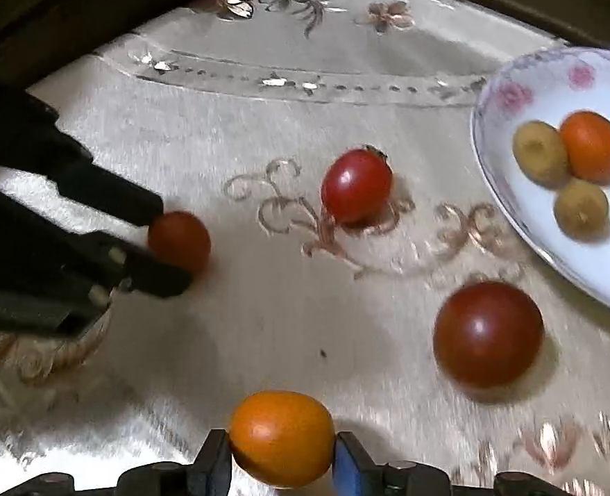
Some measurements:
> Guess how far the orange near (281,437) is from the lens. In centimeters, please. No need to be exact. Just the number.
13
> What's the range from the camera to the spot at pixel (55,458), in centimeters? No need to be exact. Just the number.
19
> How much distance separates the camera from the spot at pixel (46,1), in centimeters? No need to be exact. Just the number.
31
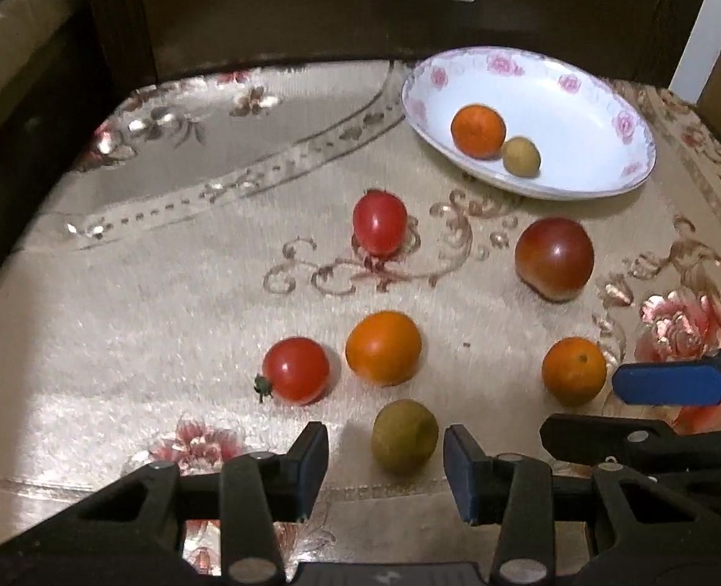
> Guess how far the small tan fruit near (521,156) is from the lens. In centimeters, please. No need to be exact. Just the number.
26
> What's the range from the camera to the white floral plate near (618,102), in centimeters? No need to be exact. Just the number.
30
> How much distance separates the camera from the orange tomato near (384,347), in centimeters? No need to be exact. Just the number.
19
